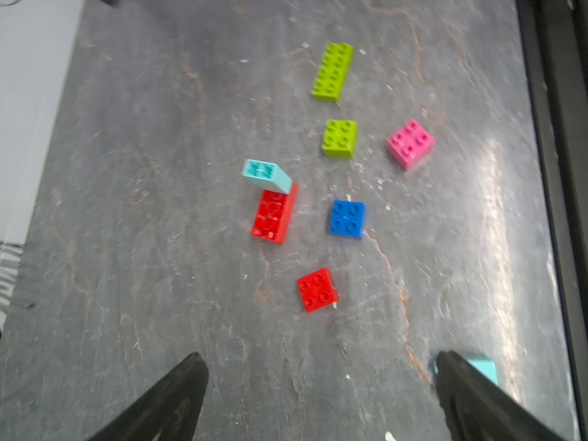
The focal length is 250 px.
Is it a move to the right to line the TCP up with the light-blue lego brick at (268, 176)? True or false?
false
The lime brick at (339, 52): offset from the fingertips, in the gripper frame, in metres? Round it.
right 0.02 m, up 0.12 m and forward 0.28 m
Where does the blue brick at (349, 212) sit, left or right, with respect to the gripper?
right
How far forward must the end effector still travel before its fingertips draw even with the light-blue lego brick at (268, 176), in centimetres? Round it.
about 16 cm
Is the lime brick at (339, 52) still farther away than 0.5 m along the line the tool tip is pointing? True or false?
false
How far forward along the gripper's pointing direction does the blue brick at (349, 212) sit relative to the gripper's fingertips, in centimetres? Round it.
about 16 cm
